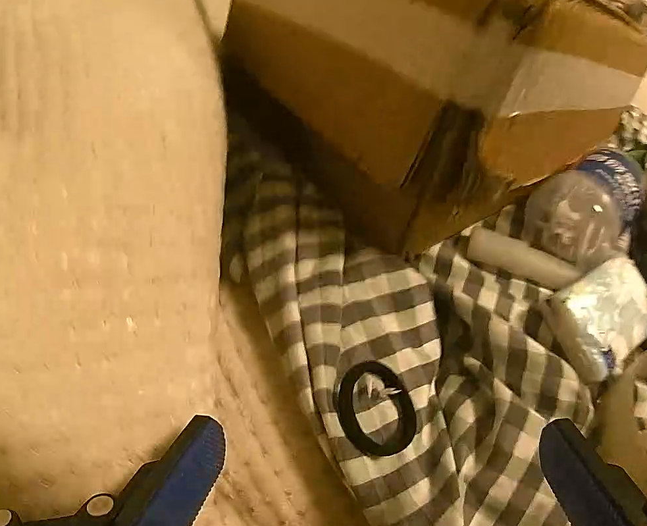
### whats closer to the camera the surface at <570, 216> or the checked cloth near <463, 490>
the checked cloth near <463, 490>

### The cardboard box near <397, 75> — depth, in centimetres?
about 14.4 centimetres

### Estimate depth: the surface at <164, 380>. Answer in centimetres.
about 11.9 centimetres

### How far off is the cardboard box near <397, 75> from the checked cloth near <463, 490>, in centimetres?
about 16.4 centimetres

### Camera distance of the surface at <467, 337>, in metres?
about 0.181 metres

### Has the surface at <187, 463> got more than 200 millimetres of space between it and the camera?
no

